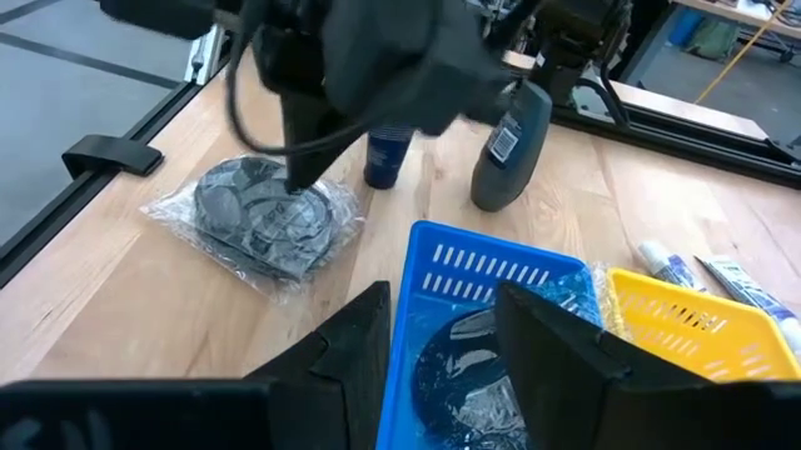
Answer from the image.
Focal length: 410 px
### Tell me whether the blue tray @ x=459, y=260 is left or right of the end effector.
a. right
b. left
a

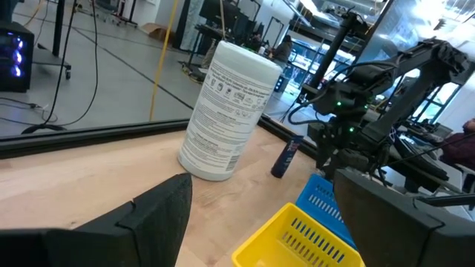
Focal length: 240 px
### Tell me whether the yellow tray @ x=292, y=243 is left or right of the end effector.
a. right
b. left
a

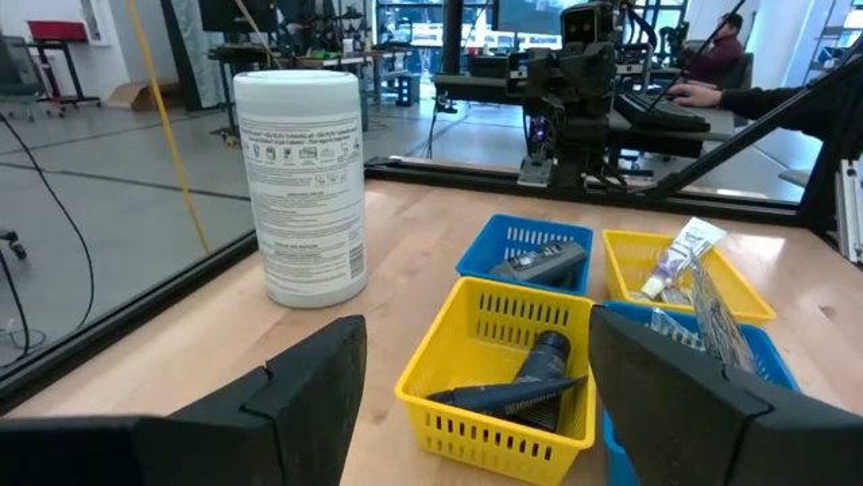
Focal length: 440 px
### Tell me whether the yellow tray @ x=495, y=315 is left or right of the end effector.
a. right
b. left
a

